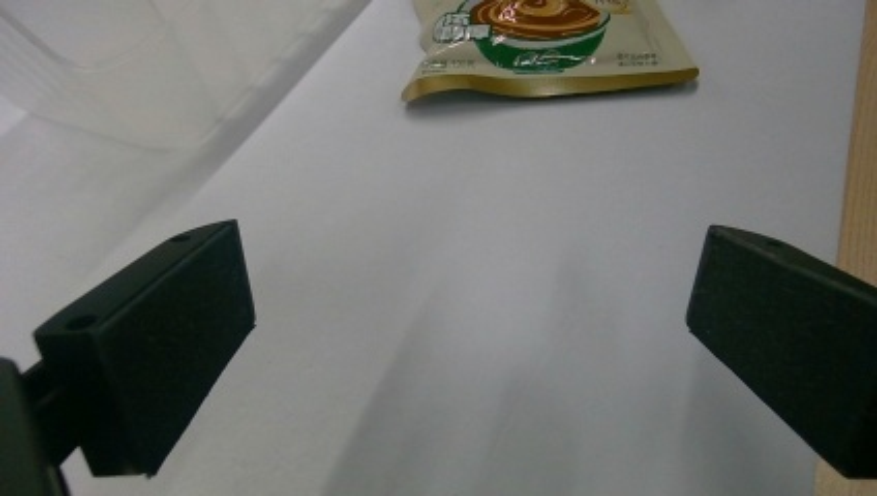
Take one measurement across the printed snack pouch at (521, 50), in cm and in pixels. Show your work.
Real span: about 11.6 cm
Edges: (425, 50), (685, 50)
Span in the image = 685 - 425 = 260 px
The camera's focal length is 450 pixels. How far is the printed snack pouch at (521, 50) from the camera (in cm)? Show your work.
Depth = focal length * real span / span in the image = 450 * 11.6 / 260 = 20.1 cm
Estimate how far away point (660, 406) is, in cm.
12.4
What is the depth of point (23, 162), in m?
0.23
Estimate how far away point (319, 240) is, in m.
0.17
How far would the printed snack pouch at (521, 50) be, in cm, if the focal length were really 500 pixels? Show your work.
Depth = focal length * real span / span in the image = 500 * 11.6 / 260 = 22.3 cm
